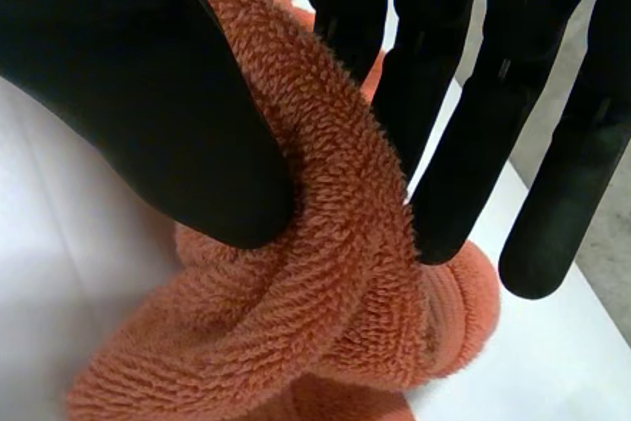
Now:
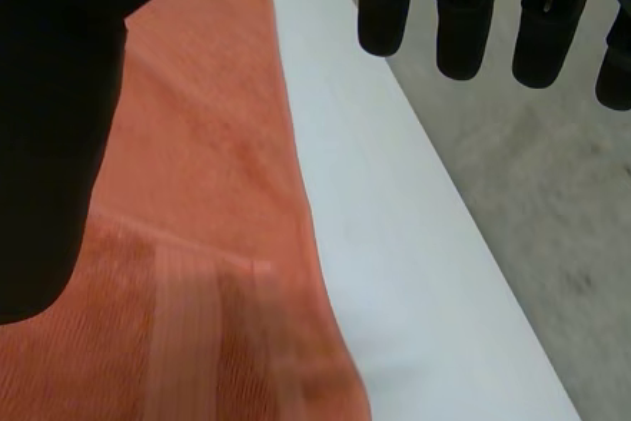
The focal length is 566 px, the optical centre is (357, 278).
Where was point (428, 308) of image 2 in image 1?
[496, 241]
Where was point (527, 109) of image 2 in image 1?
[566, 48]
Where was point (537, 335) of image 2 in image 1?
[587, 280]
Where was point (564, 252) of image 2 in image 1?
[613, 192]
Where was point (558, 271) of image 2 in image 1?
[607, 211]
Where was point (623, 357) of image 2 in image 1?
out of view
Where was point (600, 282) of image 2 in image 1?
out of view
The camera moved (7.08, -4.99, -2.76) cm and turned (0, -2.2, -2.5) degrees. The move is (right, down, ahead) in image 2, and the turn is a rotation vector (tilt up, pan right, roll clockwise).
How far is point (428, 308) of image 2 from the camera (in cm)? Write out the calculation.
Match in image 1: (496, 241)
Lens distortion: small
With the camera's turn undone = (496, 241) rotated by (0, 2.2, 2.5) degrees = (521, 247)
Parallax in x = 521 − 428 = 93 px
Pixels from centre = 521 − 357 = 164 px
Depth = (focal length × move right − pixels from centre × move ahead) / parallax = (566 × 7.08 − 164 × (-2.76)) / 93 = (4007.28 − (-452.64)) / 93 = 4459.92 / 93 = 48.0 cm
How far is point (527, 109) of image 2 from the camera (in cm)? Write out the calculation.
Match in image 1: (566, 48)
Lens distortion: small
With the camera's turn undone = (566, 48) rotated by (0, 2.2, 2.5) degrees = (601, 54)
Parallax in x = 601 − 527 = 74 px
Pixels from centre = 601 − 357 = 244 px
Depth = (focal length × move right − pixels from centre × move ahead) / parallax = (566 × 7.08 − 244 × (-2.76)) / 74 = (4007.28 − (-673.44)) / 74 = 4680.72 / 74 = 63.3 cm
